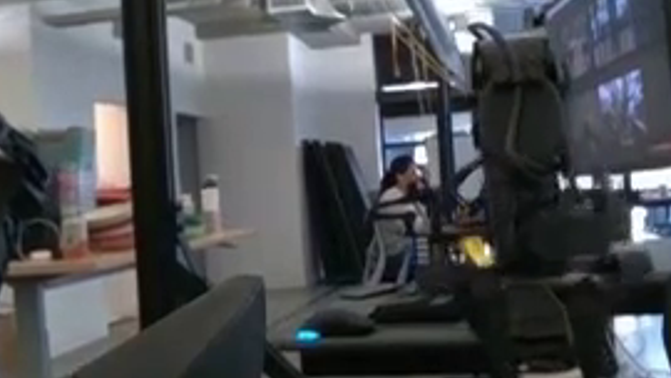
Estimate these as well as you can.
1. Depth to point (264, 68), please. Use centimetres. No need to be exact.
586 centimetres.
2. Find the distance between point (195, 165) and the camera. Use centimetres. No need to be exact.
587 centimetres.
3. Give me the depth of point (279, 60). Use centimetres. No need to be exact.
584 centimetres.
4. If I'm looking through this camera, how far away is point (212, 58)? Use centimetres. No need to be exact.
595 centimetres.
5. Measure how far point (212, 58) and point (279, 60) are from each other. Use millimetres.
505 millimetres.
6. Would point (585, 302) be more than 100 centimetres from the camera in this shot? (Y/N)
N.
